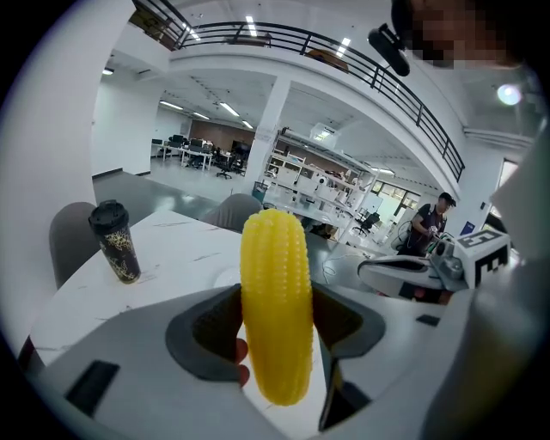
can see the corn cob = Yes
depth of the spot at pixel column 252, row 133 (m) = 5.0
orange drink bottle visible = No
